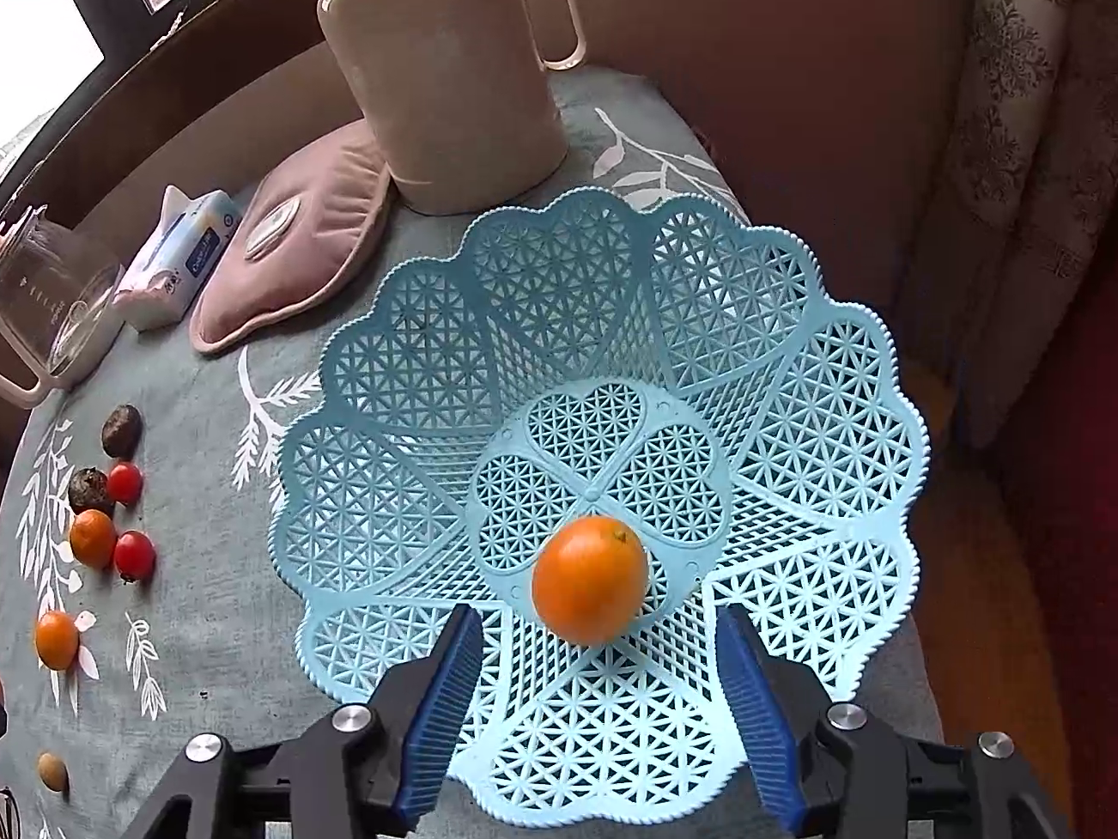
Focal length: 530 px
Is the smaller orange's width under 0.06 m?
Yes
Estimate how far the light-blue lattice basket located at (x=773, y=351) lies from the smaller orange located at (x=589, y=579) in the physical scene. Reply in plain English.
~0.112 m
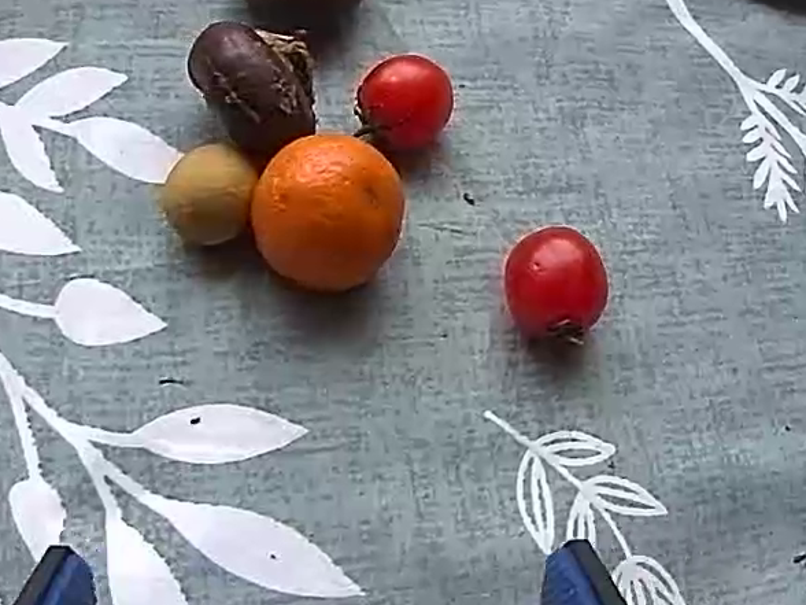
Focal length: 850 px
Is the small yellow-green fruit's width under 0.037 m?
Yes
